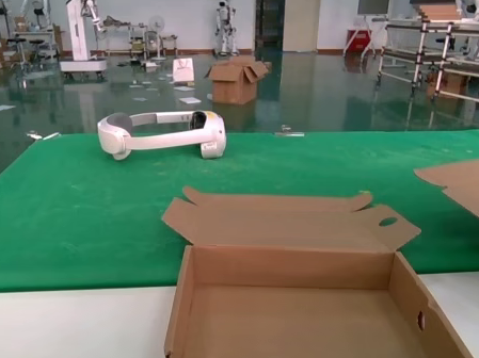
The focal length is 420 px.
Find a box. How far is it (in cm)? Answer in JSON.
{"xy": [300, 311], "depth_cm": 43.7}
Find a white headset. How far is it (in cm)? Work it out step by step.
Location: (206, 130)
Opposite edges: (98, 135), (225, 134)
Span in the image = √((225 - 98)² + (135 - 134)²) = 127 px
Actual span ≈ 26.7 cm
Depth = focal length · actual span / span in the image = 420 · 26.7 / 127 = 88.3 cm
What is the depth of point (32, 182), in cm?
79.6
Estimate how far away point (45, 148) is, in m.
0.97
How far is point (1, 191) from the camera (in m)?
0.76
